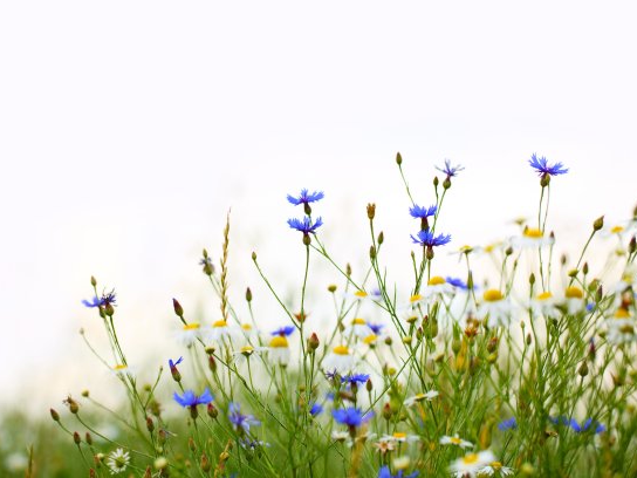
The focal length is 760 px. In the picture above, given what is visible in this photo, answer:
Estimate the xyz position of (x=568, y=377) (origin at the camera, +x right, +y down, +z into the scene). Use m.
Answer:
(0.74, 0.41, 2.26)

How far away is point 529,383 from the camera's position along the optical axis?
88.9 inches

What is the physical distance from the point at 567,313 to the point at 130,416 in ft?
11.7

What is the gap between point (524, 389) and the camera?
249 centimetres

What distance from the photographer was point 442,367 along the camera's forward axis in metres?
2.31

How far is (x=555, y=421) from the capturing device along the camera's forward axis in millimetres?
2413

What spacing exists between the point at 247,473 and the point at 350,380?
47cm

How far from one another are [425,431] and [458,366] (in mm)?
249

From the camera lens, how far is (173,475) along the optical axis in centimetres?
253

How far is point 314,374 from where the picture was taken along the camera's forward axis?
2775mm

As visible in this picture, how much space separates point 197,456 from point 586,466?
5.40 ft

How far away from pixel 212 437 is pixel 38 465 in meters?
1.75

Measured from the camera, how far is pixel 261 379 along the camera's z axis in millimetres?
3941

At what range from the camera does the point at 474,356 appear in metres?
2.50

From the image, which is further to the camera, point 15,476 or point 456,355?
point 15,476

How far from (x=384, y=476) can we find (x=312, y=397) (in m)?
0.63

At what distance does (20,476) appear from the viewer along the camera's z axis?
4.98 m

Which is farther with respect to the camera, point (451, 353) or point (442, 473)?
point (451, 353)

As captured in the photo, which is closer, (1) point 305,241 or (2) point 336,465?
(1) point 305,241

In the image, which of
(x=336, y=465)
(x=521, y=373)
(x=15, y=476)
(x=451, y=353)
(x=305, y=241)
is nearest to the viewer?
(x=521, y=373)

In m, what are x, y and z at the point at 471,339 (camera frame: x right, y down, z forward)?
(0.48, 0.31, 2.40)

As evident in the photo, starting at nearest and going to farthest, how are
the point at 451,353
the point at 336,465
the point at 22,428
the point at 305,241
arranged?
the point at 305,241 < the point at 451,353 < the point at 336,465 < the point at 22,428

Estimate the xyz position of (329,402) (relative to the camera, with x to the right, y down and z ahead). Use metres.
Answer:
(0.04, 0.65, 3.02)
